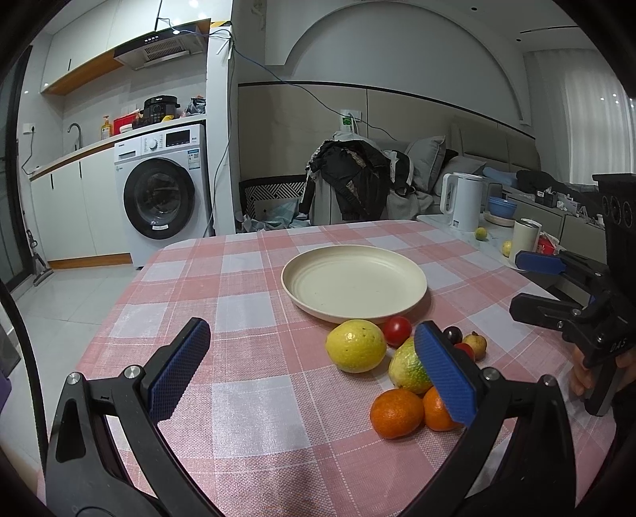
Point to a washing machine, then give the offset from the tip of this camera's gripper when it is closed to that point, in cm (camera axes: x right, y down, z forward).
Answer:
(162, 195), offset (-94.0, -37.5, 118.9)

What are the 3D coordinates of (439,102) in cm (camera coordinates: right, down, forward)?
(120.3, -137.0, 175.0)

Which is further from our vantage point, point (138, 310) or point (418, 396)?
point (138, 310)

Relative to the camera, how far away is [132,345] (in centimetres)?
21.1

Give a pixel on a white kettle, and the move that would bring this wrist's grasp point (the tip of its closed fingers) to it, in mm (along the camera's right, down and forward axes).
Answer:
(461, 206), offset (581, -196, 675)

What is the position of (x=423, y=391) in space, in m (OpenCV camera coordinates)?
(0.088, 0.112, 0.153)

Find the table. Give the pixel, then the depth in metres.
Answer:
(246,397), 0.174 metres

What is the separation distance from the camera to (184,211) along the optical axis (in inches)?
47.43

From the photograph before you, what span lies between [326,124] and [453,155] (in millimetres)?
991

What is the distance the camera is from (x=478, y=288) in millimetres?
311

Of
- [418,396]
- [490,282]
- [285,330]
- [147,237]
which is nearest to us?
[418,396]

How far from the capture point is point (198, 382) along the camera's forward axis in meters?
0.183

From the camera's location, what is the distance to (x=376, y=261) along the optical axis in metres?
0.389

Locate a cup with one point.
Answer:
(525, 238)

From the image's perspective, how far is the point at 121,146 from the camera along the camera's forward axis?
100.7 centimetres

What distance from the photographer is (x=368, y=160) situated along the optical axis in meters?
1.147

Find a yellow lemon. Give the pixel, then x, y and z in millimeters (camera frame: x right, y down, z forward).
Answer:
[355, 345], at (35, 77, 182)

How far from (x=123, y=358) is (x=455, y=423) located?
12.52 inches

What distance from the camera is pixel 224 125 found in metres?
1.153

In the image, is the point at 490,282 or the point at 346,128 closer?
the point at 490,282

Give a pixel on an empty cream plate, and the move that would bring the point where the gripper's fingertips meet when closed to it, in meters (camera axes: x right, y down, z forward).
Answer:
(353, 282), offset (0.061, 0.013, 0.214)

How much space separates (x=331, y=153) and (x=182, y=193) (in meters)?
0.821

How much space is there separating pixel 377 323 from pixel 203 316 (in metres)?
0.207
